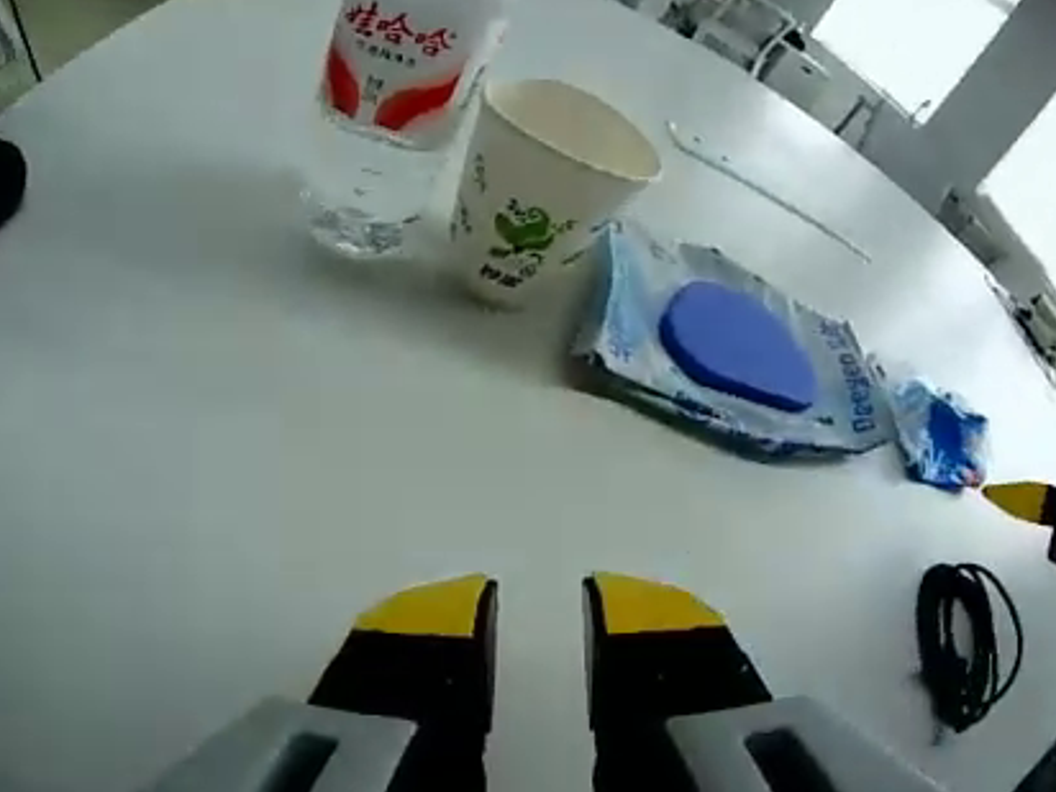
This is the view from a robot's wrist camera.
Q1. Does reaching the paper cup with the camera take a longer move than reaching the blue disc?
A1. no

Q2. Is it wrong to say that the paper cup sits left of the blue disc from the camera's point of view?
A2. no

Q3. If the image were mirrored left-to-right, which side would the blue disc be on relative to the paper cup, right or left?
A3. left

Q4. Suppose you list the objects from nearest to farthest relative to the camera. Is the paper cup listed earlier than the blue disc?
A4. yes

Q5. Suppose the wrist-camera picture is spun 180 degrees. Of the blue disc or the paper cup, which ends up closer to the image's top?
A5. the blue disc

